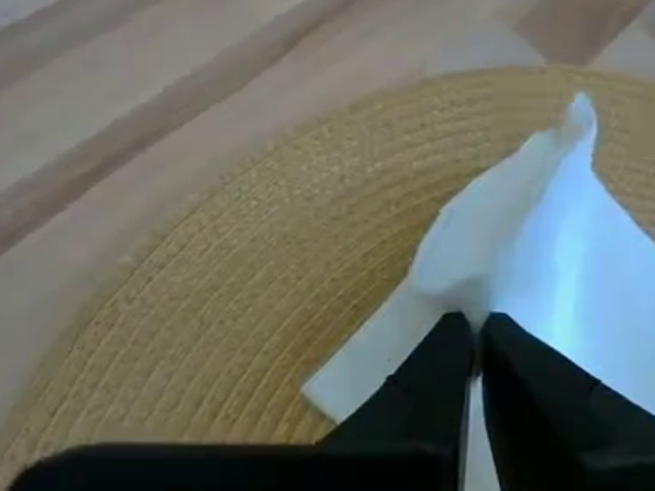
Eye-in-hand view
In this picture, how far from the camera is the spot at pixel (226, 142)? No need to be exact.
18 cm
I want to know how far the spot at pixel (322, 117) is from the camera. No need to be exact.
19 cm
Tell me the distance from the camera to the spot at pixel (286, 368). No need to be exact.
16 cm
